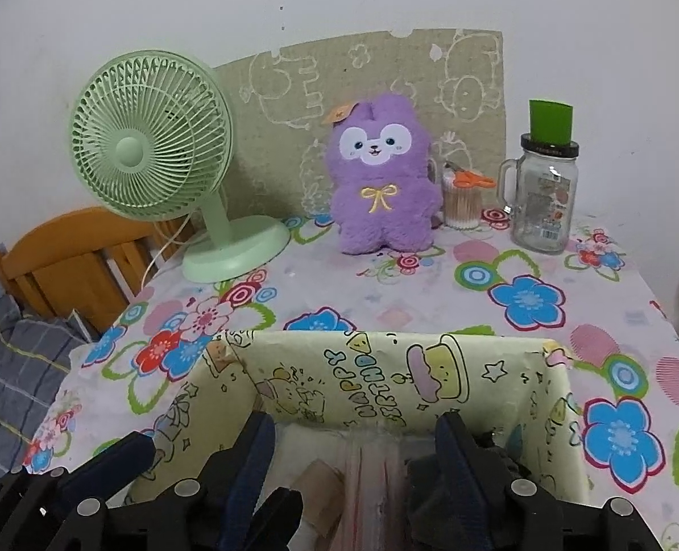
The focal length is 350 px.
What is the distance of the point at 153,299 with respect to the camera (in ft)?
1.483

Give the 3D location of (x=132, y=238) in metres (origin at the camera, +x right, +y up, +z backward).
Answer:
(-0.426, 0.092, -0.635)

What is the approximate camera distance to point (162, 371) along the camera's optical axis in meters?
0.326

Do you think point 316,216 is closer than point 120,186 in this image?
No

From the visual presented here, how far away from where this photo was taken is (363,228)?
0.420 m

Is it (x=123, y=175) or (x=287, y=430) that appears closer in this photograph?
(x=287, y=430)

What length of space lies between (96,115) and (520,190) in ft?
1.622

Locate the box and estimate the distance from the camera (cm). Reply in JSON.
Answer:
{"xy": [556, 396], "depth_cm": 12.9}

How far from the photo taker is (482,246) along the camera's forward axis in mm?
414

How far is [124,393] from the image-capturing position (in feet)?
1.005

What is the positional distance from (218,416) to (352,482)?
8.6cm

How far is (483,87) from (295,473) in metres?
0.506

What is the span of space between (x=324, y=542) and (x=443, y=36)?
0.553 meters

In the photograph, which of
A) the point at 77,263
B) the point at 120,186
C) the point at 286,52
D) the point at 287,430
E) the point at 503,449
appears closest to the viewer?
the point at 503,449

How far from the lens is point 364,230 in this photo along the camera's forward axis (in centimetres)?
42.0

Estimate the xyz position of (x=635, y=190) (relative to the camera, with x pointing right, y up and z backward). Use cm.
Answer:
(48.6, 16.9, -41.9)

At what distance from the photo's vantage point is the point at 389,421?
0.654 ft

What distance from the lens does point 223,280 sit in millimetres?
454
